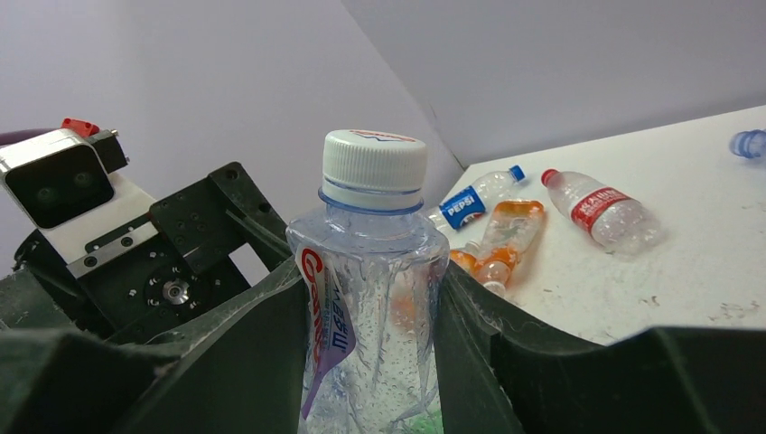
Input: Is the blue Pepsi label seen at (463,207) thinner than 3.4 centimeters across?
Output: No.
Input: Find the blue cap seen at (517,172) in the image. Is the white cap seen at (373,162) to the right or left of it?
Output: Left.
Input: The white cap seen at (373,162) is fixed. To meet it, should the blue cap seen at (517,172) go farther from the camera or closer to the camera? Reply with one of those two words.
Output: Closer.
Input: Please state how far the blue cap seen at (517,172) has to travel left/right, up/down and forward/back, in directions relative to the camera, to get to the blue Pepsi label seen at (463,207). Give it in cm.
Output: 9.8 centimeters to the left, 6.6 centimeters down, 1.4 centimeters forward.
